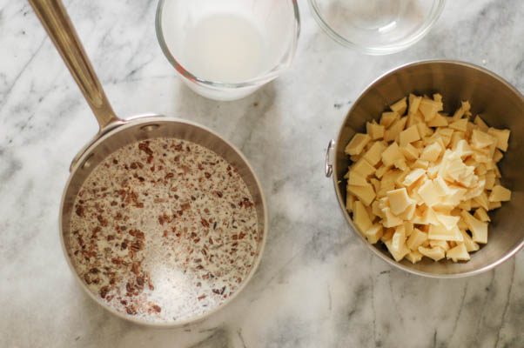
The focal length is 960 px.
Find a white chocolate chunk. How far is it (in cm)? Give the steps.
Position in the image: (475, 228)
Edges: (463, 210), (487, 242)
Size in the image = √((487 - 463)² + (242 - 210)²) = 40 px
Actual size ≈ 3.1 cm
Distance from the camera = focal length × actual size / size in the image = 960 × 3.1 / 40 = 74.4 cm
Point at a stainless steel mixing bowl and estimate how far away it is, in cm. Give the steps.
Position in the image: (482, 103)
Edges: (409, 65), (496, 264)
Size in the image = √((496 - 409)² + (264 - 65)²) = 217 px
Actual size ≈ 17.4 cm
Distance from the camera = focal length × actual size / size in the image = 960 × 17.4 / 217 = 77.0 cm
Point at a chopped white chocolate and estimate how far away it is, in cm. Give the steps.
Position in the image: (426, 179)
Edges: (394, 257), (466, 101)
Size in the image = √((466 - 394)² + (257 - 101)²) = 172 px
Actual size ≈ 13.7 cm
Distance from the camera = focal length × actual size / size in the image = 960 × 13.7 / 172 = 76.5 cm
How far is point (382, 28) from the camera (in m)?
0.817
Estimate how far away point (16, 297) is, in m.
0.785
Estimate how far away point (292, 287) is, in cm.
79.8
